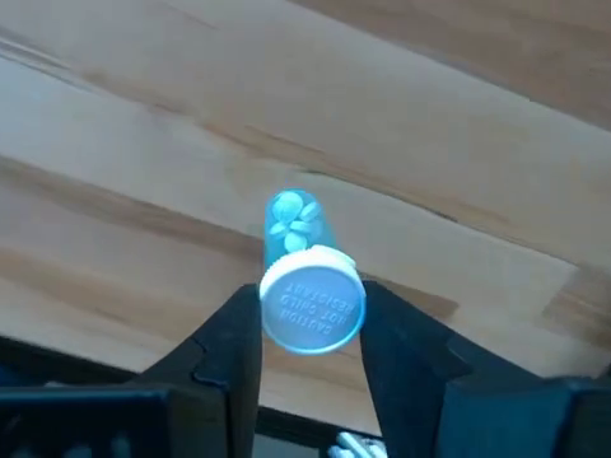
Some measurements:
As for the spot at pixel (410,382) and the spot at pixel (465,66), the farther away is the spot at pixel (465,66).
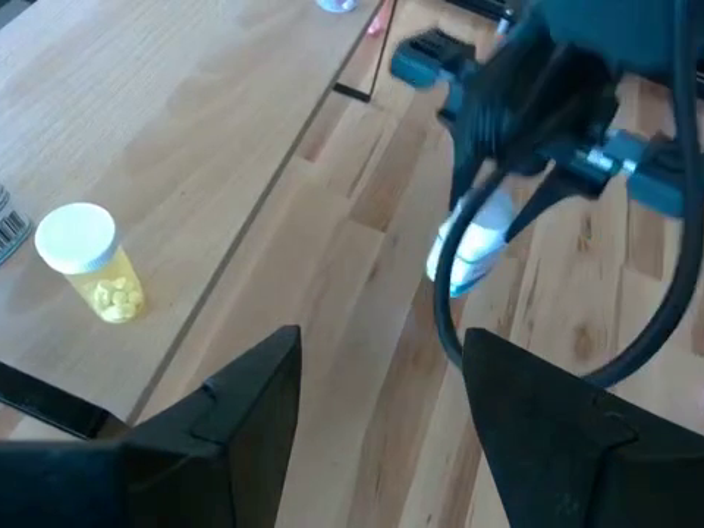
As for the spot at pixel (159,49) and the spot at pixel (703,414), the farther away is the spot at pixel (703,414).
